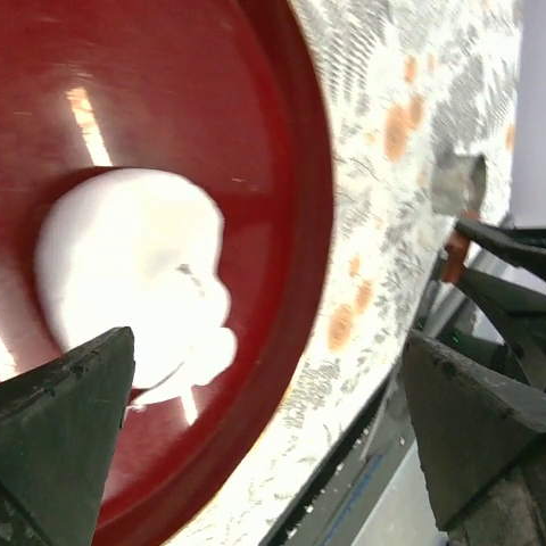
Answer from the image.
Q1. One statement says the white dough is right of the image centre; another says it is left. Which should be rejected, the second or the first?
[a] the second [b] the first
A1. [b]

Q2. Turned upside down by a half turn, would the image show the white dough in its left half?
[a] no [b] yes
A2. [a]

